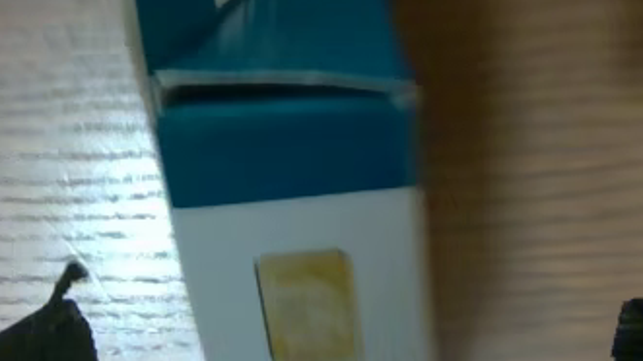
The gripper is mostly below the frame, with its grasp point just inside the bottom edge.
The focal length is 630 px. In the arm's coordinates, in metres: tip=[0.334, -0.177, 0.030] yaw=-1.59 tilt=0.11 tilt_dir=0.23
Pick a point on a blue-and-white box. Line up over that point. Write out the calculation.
Blue-and-white box: at (278, 82)
Where the gripper would land: (353, 218)
Offset right in the image ≈ -0.004 m
Offset up in the image ≈ 0.051 m
Image right, in the arm's axes = (cos(yaw), sin(yaw)) = (cos(-1.59), sin(-1.59)) = (-0.019, -1.000)
Image up, in the arm's axes = (-sin(yaw), cos(yaw)) = (1.000, -0.019)
Move = offset right × image right + offset up × image up = -0.004 × (-0.019, -1.000) + 0.051 × (1.000, -0.019) = (0.051, 0.003) m
Goal = tip + move = (0.334, -0.177) + (0.051, 0.003) = (0.385, -0.174) m
Distance to move = √(0.051² + 0.003²) = 0.051 m
Lined up before moving (within 0.02 m)? 0.051 ≥ 0.02, so no
